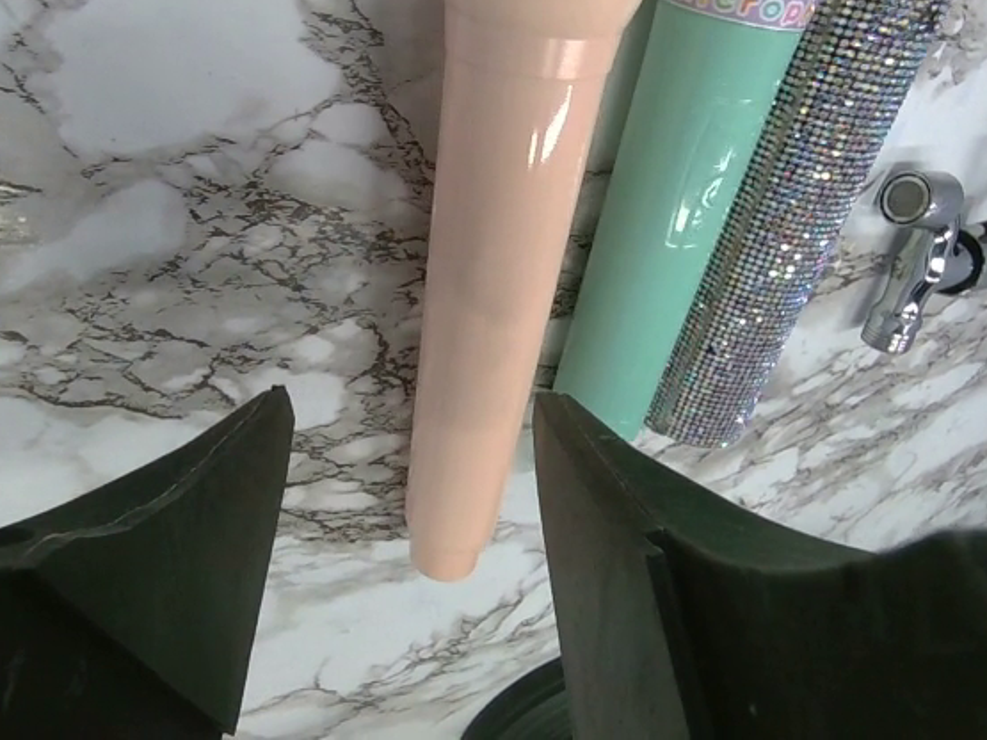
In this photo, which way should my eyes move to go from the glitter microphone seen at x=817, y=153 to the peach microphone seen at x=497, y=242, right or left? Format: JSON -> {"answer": "left"}
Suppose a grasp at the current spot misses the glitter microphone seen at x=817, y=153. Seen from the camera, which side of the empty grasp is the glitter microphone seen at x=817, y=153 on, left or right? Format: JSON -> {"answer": "right"}
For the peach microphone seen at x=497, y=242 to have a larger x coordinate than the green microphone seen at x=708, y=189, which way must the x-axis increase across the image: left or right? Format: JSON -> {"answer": "left"}
